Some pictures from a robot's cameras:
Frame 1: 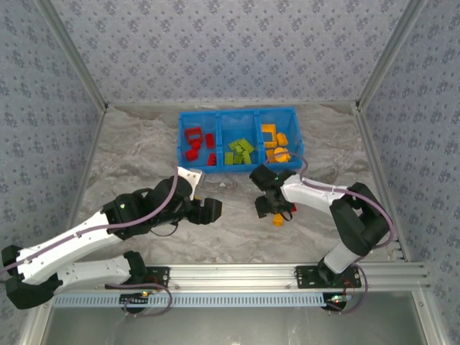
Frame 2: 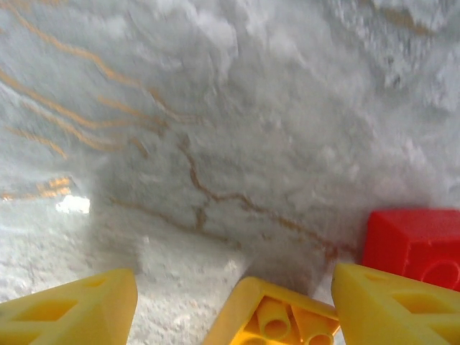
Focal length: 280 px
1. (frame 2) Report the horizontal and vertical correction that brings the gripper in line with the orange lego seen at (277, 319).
0.014 meters to the right and 0.013 meters down
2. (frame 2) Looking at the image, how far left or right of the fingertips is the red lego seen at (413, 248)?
0.051 meters to the right
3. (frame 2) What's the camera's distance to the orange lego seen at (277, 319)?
0.093 meters
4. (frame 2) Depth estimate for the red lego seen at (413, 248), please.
0.080 meters
